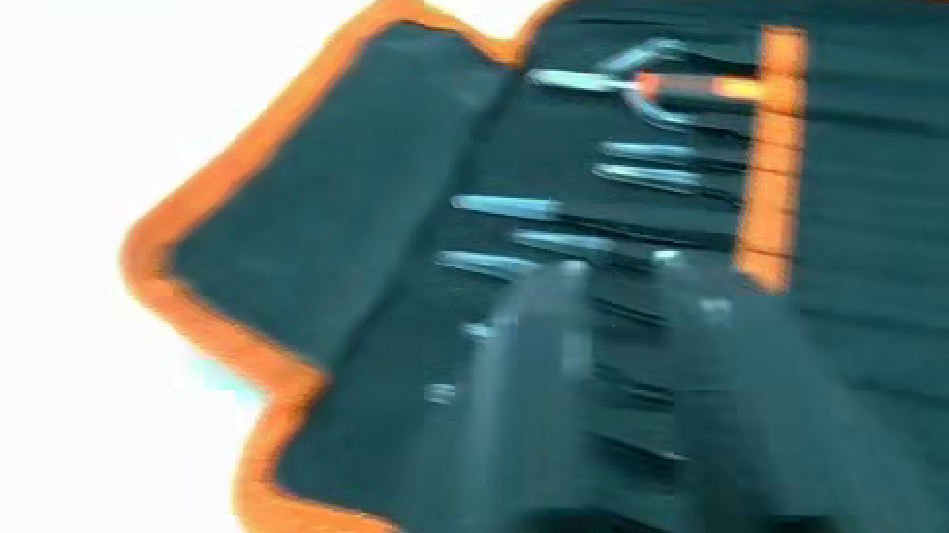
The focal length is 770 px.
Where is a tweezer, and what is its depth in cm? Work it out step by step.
Location: (695, 228)
Edge pixels: (454, 200), (734, 232)
Apparent span = √((734 − 454)² + (232 − 200)²) = 282 px
Physical span ≈ 7.7 cm
Distance = focal length × physical span ÷ apparent span = 770 × 7.7 ÷ 282 = 21.0 cm
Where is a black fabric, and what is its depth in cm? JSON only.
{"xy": [316, 257], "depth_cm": 19.7}
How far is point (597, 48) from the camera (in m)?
0.264
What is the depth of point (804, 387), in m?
0.068
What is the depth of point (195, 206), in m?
0.198
